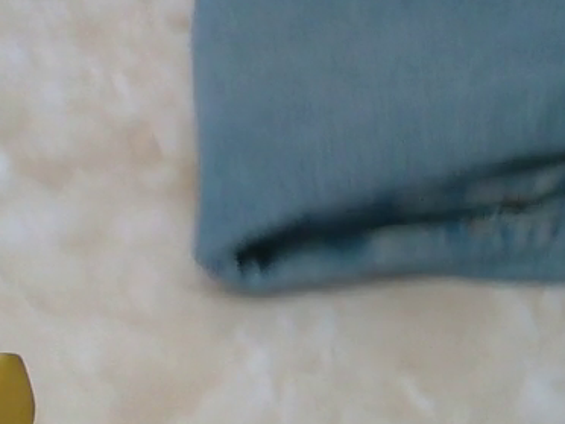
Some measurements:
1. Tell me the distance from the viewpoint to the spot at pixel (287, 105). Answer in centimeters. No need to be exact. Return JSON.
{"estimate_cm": 28}
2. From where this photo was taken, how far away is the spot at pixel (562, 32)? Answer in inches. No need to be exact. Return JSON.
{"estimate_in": 12}
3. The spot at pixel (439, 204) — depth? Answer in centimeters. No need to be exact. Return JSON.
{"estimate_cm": 25}
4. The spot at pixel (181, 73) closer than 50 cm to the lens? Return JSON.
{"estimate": true}
